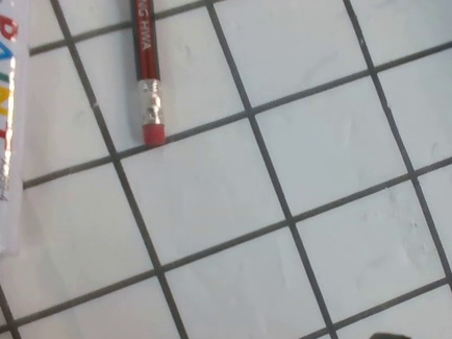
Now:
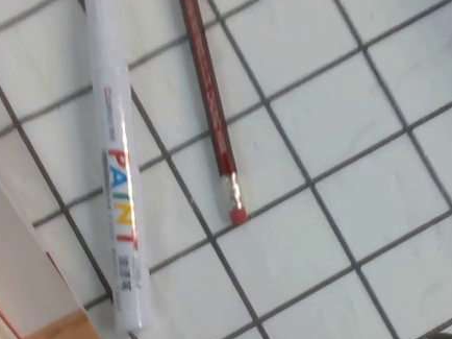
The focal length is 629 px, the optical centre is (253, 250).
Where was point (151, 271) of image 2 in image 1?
[26, 185]
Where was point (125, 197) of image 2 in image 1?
[4, 79]
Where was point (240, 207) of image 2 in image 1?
[157, 123]
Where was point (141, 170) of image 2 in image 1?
[31, 53]
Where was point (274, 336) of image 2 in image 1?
[178, 291]
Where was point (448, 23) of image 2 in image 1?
out of view
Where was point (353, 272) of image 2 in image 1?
[286, 229]
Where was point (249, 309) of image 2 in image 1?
[151, 253]
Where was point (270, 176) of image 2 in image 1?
[201, 94]
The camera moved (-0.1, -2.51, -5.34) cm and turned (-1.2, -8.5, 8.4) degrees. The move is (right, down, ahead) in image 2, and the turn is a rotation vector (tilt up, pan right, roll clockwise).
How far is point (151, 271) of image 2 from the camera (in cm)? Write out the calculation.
Match in image 1: (26, 185)
Lens distortion: small
With the camera's turn undone = (26, 185) rotated by (1.2, 8.5, -8.4) degrees = (119, 201)
Disparity in y = 201 - 271 = -70 px
Pixels from centre = 201 - 250 = -49 px
Depth = (focal length × move down - pixels from centre × move ahead) / disparity = (629 × (-2.51) - (-49) × (-5.34)) / (-70) = (-1578.79 - 261.66) / (-70) = -1840.45 / (-70) = 26.3 cm
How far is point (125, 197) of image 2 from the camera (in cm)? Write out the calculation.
Match in image 1: (4, 79)
Lens distortion: small
With the camera's turn undone = (4, 79) rotated by (1.2, 8.5, -8.4) degrees = (84, 103)
Disparity in y = 103 - 197 = -94 px
Pixels from centre = 103 - 250 = -147 px
Depth = (focal length × move down - pixels from centre × move ahead) / disparity = (629 × (-2.51) - (-147) × (-5.34)) / (-94) = (-1578.79 - 784.98) / (-94) = -2363.77 / (-94) = 25.1 cm
